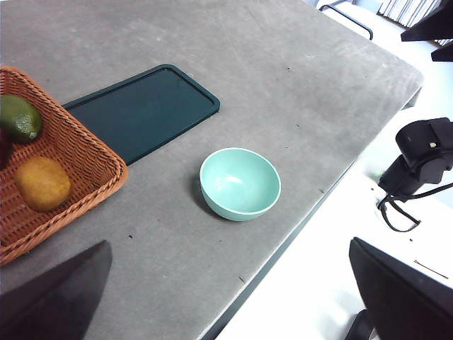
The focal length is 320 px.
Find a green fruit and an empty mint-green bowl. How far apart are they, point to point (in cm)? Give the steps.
Green fruit: pixel (19, 117), depth ≈ 43.9 cm
Empty mint-green bowl: pixel (240, 183), depth ≈ 51.9 cm
Offset in the image plane ≈ 31.7 cm
Depth offset = 51.9 - 43.9 = 8.0 cm
Total distance = sqrt(offset in the image plane^2 + depth offset^2) = sqrt(31.7^2 + 8.0^2) = 32.7 cm
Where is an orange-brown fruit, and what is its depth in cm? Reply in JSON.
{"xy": [42, 183], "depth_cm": 39.3}
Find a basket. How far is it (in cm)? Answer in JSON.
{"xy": [107, 178], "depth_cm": 43.2}
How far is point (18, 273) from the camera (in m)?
0.37
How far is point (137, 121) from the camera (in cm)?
55.9
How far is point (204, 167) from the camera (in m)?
0.48
